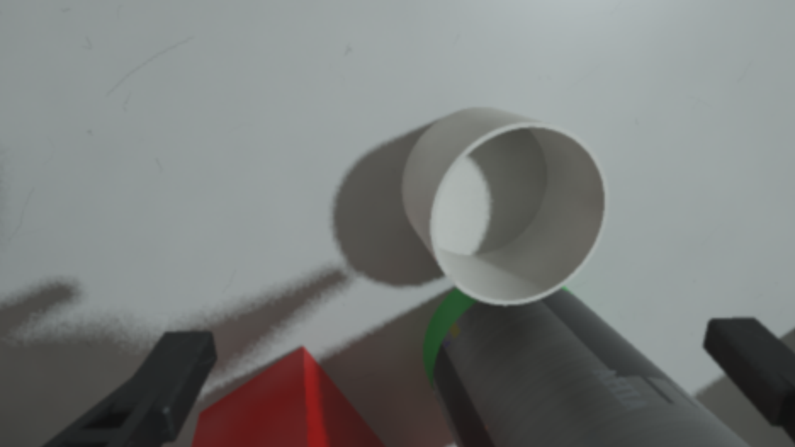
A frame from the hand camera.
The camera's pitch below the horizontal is 67°.
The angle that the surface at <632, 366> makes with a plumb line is 0°.
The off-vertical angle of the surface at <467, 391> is 0°.
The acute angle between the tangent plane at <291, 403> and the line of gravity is 0°.
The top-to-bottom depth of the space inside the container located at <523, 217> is 3.5 cm.
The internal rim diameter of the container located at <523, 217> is 5.3 cm.
